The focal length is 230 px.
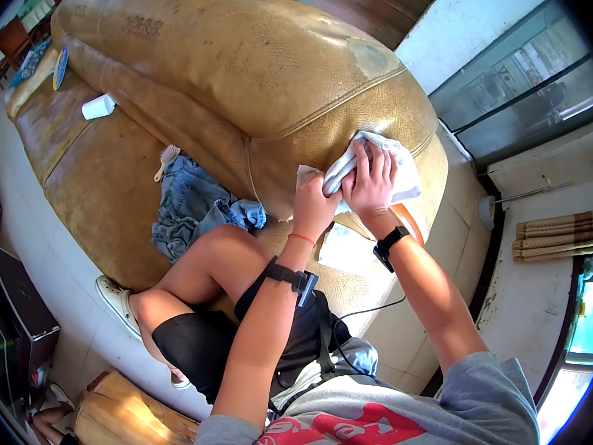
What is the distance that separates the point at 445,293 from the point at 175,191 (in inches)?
28.81

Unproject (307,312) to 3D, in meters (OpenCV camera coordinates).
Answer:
(0.025, 0.199, 0.473)

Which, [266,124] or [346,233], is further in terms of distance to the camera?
[346,233]

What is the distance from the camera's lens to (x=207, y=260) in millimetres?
455

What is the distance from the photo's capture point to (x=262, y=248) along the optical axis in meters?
0.482

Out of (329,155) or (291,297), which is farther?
(329,155)

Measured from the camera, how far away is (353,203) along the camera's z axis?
425mm

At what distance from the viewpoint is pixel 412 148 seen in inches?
16.57

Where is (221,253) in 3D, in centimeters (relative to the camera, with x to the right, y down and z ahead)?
(-15.3, 6.3, 44.6)

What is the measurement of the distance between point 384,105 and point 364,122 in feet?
0.201

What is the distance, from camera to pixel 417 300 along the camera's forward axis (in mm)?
332

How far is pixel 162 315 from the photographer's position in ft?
1.402

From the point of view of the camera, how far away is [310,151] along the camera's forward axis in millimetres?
423

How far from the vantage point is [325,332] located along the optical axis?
0.436 m

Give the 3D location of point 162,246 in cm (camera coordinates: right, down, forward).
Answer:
(-42.8, 8.0, 63.4)

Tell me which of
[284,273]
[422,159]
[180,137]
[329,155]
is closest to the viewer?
[284,273]

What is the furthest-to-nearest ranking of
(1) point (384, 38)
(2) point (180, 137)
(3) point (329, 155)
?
(1) point (384, 38)
(2) point (180, 137)
(3) point (329, 155)

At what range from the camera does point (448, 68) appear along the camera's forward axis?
3.090 feet

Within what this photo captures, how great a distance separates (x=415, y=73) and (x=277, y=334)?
1.644m

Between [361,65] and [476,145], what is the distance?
184.6cm

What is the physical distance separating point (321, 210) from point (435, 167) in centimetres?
40.4

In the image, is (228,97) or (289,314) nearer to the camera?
(289,314)

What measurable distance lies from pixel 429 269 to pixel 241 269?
354mm
